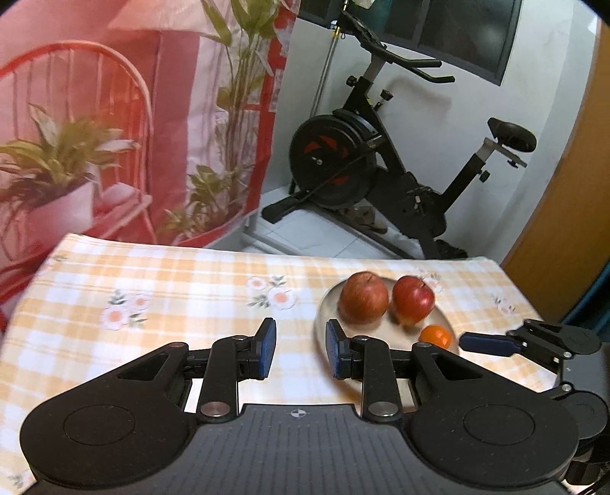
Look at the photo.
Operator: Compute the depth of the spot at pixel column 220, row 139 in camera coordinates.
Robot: 0.683 m.
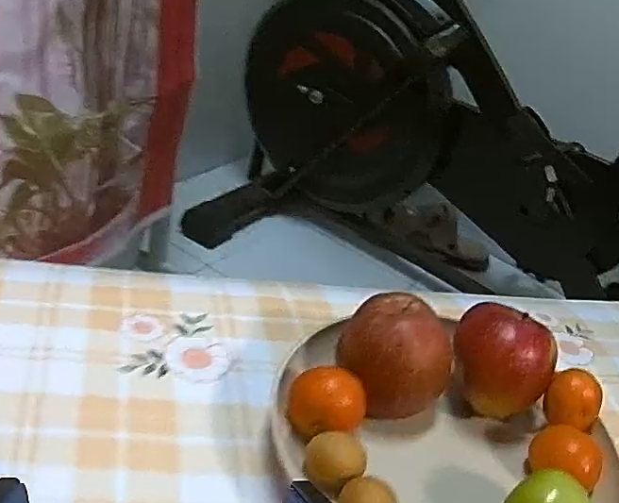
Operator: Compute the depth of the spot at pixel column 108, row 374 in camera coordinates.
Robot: 0.358 m.
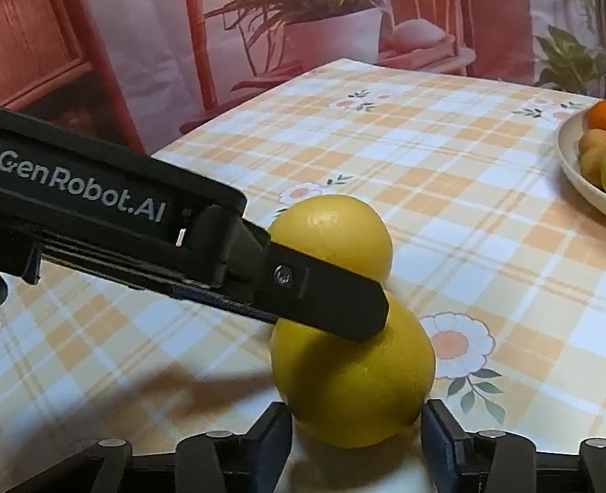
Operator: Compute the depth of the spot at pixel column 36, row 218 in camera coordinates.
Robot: 0.080 m.
